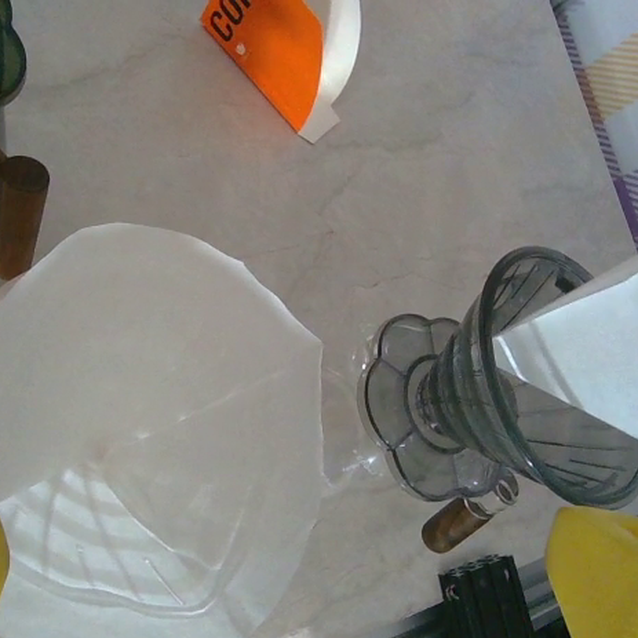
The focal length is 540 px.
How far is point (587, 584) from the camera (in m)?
0.08
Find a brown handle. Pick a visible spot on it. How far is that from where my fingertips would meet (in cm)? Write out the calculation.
Where the fingertips would meet: pixel (276, 537), depth ≈ 9.3 cm
Brown handle: pixel (452, 524), depth ≈ 31.7 cm
Ahead = object depth - fingertip depth = 31.7 - 9.3 = 22.4 cm
Right of the fingertips ≈ 10.6 cm
Down from the fingertips ≈ 7.8 cm
Straight-line distance = sqrt(ahead^2 + right^2 + down^2) = sqrt(22.4^2 + 10.6^2 + 7.8^2) = 26.0 cm
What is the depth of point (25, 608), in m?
0.11
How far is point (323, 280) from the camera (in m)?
0.41
